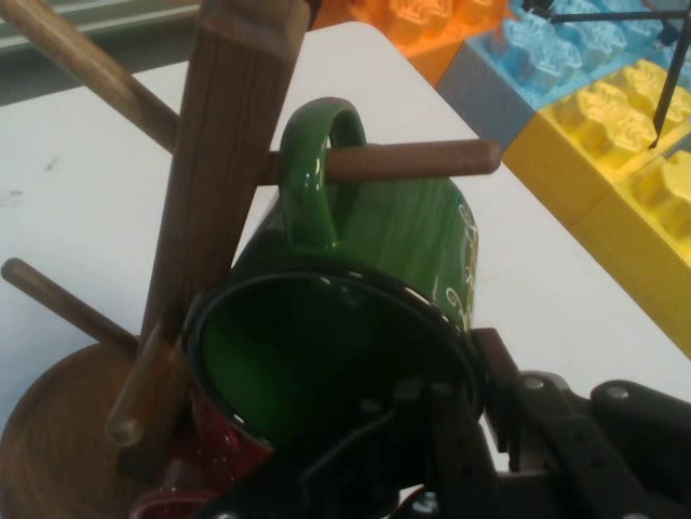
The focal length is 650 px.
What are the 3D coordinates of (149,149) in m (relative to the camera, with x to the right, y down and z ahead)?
(-0.152, -0.084, 0.506)

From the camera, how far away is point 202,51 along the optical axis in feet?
0.461

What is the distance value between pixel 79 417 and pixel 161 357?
18.9 centimetres

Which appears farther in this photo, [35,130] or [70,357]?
[35,130]

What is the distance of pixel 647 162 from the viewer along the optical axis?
93.2 cm

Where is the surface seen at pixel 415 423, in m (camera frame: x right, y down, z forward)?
(0.015, 0.037, 0.148)

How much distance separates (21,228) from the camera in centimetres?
43.1

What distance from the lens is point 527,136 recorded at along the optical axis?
934 mm

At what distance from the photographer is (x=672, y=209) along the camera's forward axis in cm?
85.7

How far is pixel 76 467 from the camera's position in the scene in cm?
34.8

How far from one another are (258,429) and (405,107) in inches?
19.47

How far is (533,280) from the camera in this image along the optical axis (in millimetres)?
578

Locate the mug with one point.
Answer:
(401, 237)

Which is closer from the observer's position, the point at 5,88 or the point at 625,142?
the point at 5,88

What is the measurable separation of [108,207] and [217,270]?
302 mm

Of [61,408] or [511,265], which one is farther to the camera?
[511,265]

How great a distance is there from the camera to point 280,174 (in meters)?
0.162

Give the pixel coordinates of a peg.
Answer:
[411,160]

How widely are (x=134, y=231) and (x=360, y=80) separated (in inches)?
11.47
